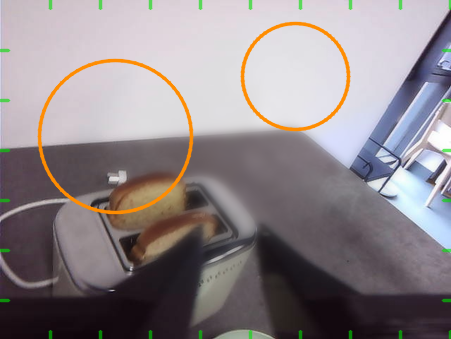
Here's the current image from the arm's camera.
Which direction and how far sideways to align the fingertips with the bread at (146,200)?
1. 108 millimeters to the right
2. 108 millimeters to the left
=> 2
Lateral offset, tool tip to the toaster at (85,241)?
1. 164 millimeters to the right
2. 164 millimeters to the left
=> 2
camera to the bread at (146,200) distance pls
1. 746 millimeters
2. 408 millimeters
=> 2
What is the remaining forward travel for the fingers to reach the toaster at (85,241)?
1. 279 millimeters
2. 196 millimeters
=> 2
